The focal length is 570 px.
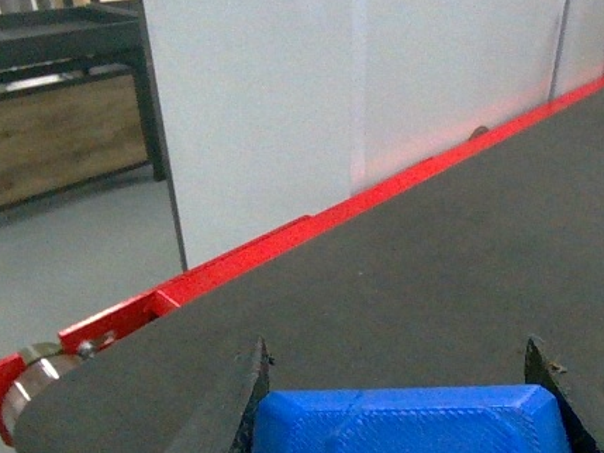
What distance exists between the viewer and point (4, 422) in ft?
1.69

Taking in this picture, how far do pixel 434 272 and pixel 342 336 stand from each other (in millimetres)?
145

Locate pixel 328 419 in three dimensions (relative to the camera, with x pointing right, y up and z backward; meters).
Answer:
(0.003, -0.025, -0.072)

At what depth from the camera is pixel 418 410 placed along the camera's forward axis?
7.0cm

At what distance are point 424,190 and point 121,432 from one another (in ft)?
1.65

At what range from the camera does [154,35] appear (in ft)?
3.48

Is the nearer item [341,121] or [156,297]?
[156,297]

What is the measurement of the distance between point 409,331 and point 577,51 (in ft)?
3.05

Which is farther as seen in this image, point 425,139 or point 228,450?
point 425,139

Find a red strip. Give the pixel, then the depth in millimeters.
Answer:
(352, 210), 745 millimeters

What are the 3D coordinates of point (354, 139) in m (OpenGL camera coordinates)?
(0.069, 0.117, -0.759)

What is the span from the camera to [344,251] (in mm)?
650

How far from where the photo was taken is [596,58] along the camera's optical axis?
1234 millimetres

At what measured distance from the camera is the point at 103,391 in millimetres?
479

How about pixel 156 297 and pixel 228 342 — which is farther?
pixel 156 297

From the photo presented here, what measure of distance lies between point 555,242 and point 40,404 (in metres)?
0.56

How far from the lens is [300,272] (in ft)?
2.02

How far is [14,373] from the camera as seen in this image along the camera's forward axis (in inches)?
20.85
